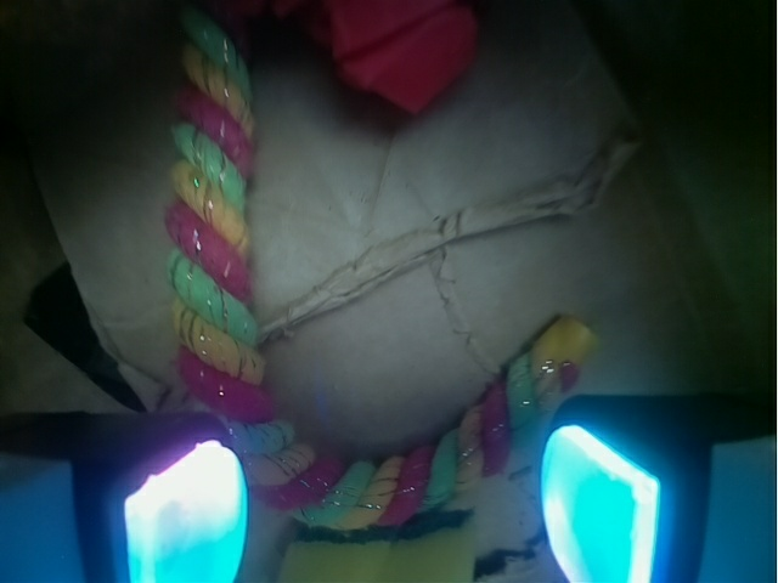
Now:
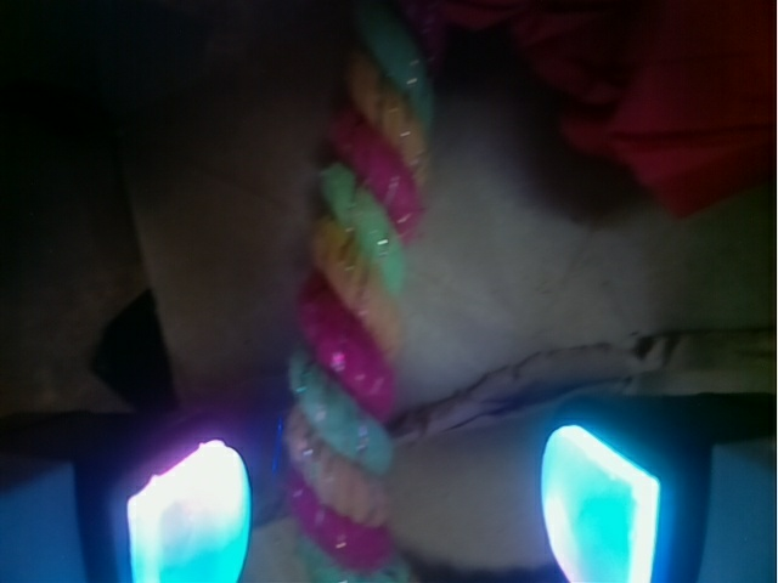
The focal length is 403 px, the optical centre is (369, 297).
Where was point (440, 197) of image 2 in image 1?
[273, 143]
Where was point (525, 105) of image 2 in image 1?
[322, 68]
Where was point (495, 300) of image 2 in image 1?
[330, 212]
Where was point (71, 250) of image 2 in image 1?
out of view
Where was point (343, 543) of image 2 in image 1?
[229, 388]
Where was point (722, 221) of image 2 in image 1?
[483, 124]
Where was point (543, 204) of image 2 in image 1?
[350, 136]
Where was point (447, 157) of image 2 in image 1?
[273, 114]
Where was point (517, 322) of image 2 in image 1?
[350, 226]
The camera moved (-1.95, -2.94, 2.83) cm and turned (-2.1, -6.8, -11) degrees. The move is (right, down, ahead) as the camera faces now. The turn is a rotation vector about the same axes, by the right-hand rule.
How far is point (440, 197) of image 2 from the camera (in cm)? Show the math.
Match in image 1: (273, 143)
Lens distortion: small
Without the rotation = (273, 143) rotated by (2.1, 6.8, 11) degrees = (353, 118)
Parallax in x = 353 − 440 = -87 px
Pixels from centre = 353 − 369 = -16 px
Depth = (focal length × move right − pixels from centre × move ahead) / parallax = (403 × (-1.95) − (-16) × 2.83) / (-87) = (-785.85 − (-45.28)) / (-87) = -740.57 / (-87) = 8.5 cm
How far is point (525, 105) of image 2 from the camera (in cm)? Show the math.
Match in image 1: (322, 68)
Lens distortion: small
Without the rotation = (322, 68) rotated by (2.1, 6.8, 11) degrees = (416, 48)
Parallax in x = 416 − 525 = -109 px
Pixels from centre = 416 − 369 = 47 px
Depth = (focal length × move right − pixels from centre × move ahead) / parallax = (403 × (-1.95) − 47 × 2.83) / (-109) = (-785.85 − 133.01) / (-109) = -918.86 / (-109) = 8.4 cm
